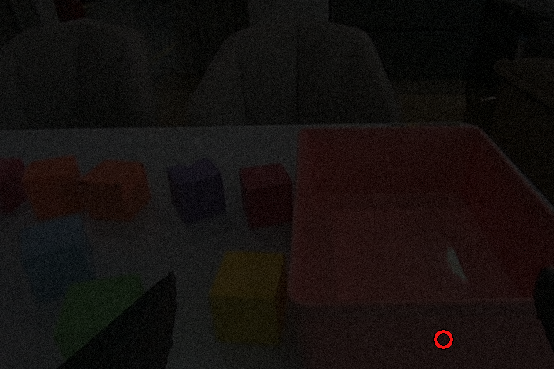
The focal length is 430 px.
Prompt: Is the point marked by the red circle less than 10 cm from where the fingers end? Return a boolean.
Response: false

